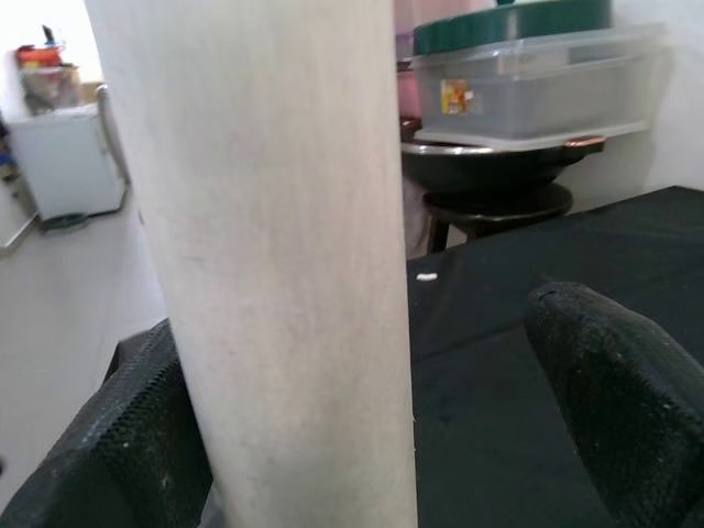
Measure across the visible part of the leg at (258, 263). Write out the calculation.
Actual span ~ 3.3 cm
Edge pixels: (156, 268), (403, 256)
Apparent span = sqrt((403 - 156)**2 + (268 - 256)**2) = 247 px
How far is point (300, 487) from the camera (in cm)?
6.3
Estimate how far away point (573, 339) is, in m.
0.078
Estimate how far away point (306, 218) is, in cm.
5.1
